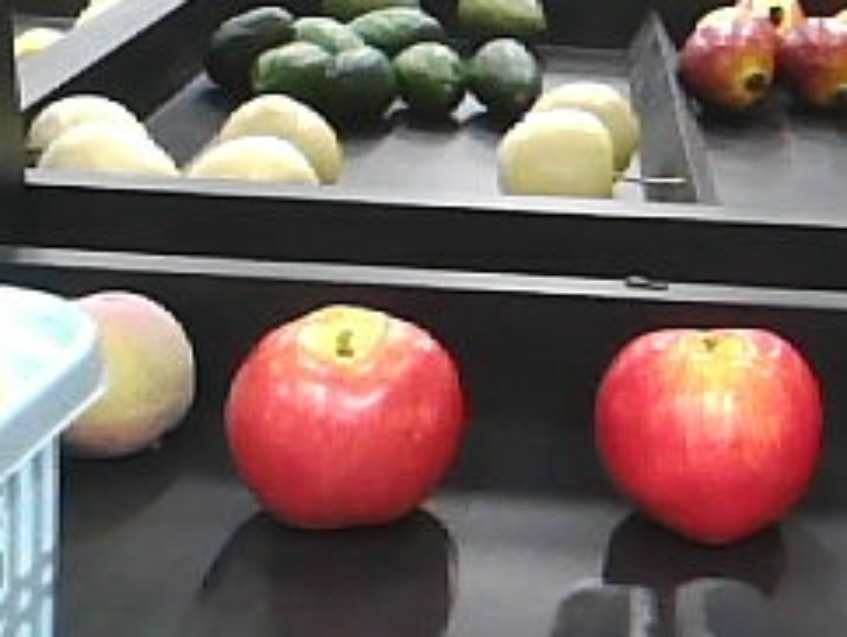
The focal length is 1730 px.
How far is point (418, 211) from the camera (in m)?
0.935
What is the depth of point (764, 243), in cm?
93.7
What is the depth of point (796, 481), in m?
0.738
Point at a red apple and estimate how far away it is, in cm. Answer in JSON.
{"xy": [712, 414], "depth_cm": 71.0}
